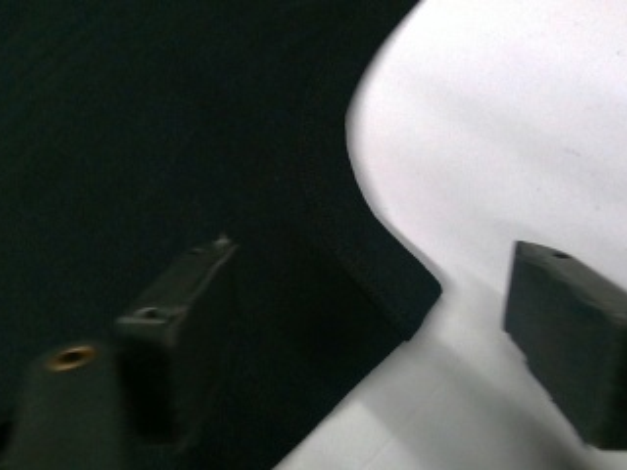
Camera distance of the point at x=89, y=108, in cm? 18.5
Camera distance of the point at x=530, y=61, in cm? 13.7
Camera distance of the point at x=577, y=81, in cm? 13.0
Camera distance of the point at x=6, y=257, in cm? 16.3
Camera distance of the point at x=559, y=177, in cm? 12.0
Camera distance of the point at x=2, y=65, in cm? 21.8
